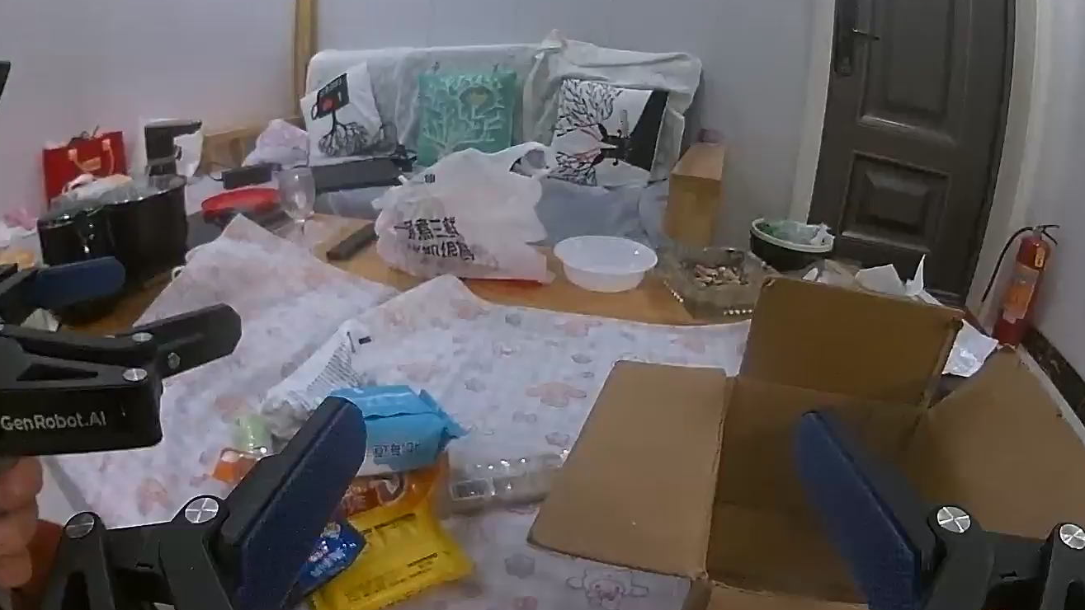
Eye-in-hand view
How broad is the white bowl at <597, 262> in inches?
4.9 inches

Let me check the distance from the cardboard box at <680, 478> to the white plastic bag at <464, 218>. (Unit: inches)
Best guess: 17.6 inches.

